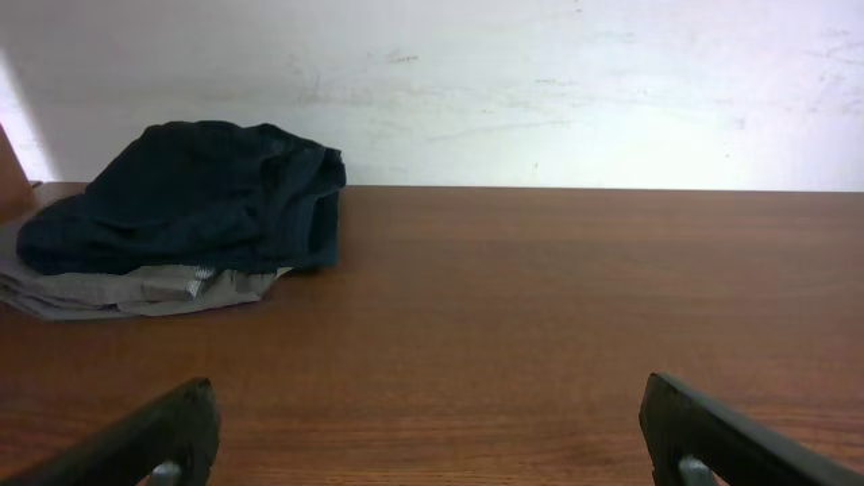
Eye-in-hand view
**What is the lateral distance, with direction, from the gripper tips to the cloth near <262, 200>?
1) right: 158 mm 2) left: 158 mm**
2) left: 158 mm

**Would the gripper still be short of the cloth near <262, 200> after advancing 130 mm in the direction it points?
1) No 2) Yes**
2) Yes

